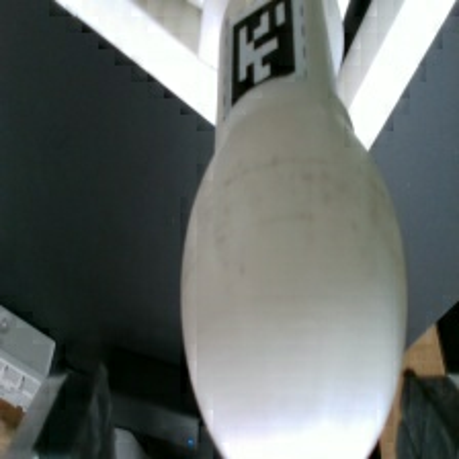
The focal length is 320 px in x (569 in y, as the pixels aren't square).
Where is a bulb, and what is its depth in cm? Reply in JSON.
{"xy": [287, 267], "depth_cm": 6.7}
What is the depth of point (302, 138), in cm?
7.4
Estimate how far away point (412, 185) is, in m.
0.24
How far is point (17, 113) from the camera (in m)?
0.26
